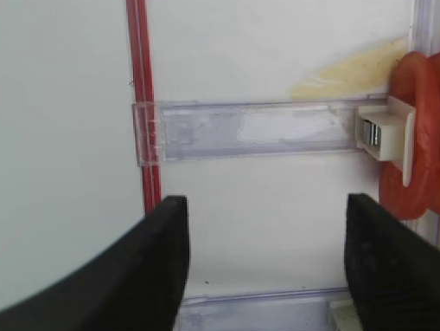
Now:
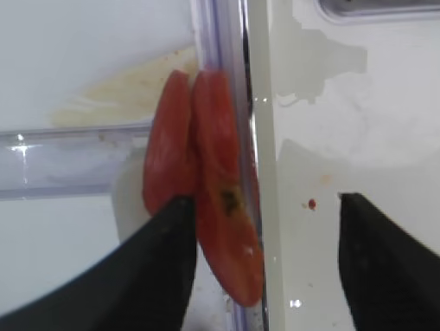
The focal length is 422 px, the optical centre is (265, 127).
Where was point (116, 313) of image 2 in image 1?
on the gripper
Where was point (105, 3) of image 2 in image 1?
[350, 5]
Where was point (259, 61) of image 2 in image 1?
out of view
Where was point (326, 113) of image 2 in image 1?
out of view
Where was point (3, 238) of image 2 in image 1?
[234, 190]
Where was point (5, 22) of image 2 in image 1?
[274, 18]
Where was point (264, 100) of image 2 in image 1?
out of view
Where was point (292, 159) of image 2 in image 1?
out of view
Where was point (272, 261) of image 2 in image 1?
hidden
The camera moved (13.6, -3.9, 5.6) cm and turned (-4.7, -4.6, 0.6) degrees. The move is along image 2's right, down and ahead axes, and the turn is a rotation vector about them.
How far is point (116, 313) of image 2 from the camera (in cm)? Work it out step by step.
Match in image 1: it moves with the camera, so can't triangulate
Depth ≈ 6.3 cm
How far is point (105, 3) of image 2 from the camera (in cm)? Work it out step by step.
Match in image 1: (350, 5)
Lens distortion: small
With the camera's turn undone = (350, 5) rotated by (4.7, 4.6, -0.6) degrees = (387, -38)
Shift in x = 387 - 105 = 282 px
Pixels from centre = 387 - 265 = 122 px
Depth = (focal length × move right - pixels from centre × move ahead) / shift = (422 × 13.6 - 122 × 5.6) / 282 = (5739.2 - 683.2) / 282 = 5056 / 282 = 17.9 cm
